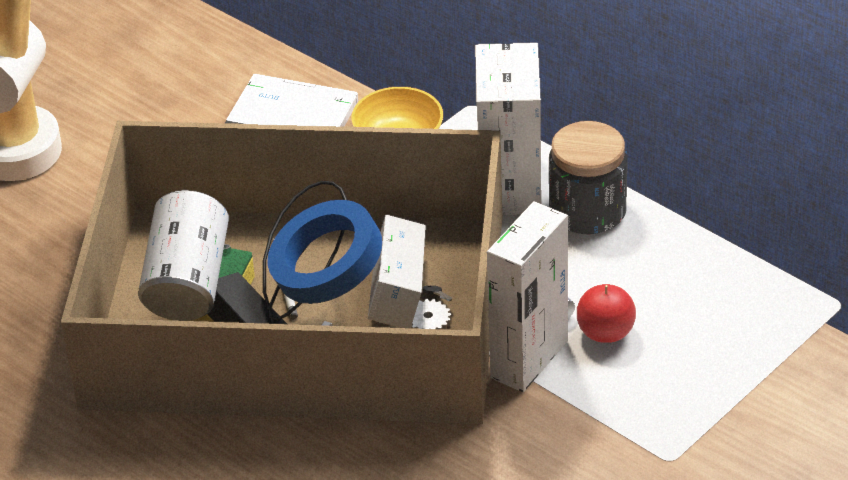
Prompt: Depth estimate for the gear located at <431, 315>, please. Reply in plain English.
Response: I'd estimate 2.51 m.

Prompt: What is the distance between the point at <404, 285> and the gear located at <431, 315>, measured point to point? Reply in plain English.
Response: roughly 0.12 m

Prompt: is the box located at <528, 296> behind the bowl located at <398, 109> depth-wise
Answer yes or no.
Response: No

Prompt: What is the distance between the box located at <528, 296> and the can located at <183, 256>, measured point to point? Reply in plain English.
Response: My estimate is 0.33 m.

Prompt: From this vantage point, how far off is the can located at <183, 256>? Reply in plain English.
Response: The can located at <183, 256> sits about 2.39 m away.

Prompt: What depth would a depth sensor at the camera report for the point at <479, 421>? Reply in plain English.
Response: Close to 2.40 m.

Prompt: So how far is the point at <479, 421> from the bowl located at <398, 109>? Reply in plain English.
Response: I get 0.48 m.

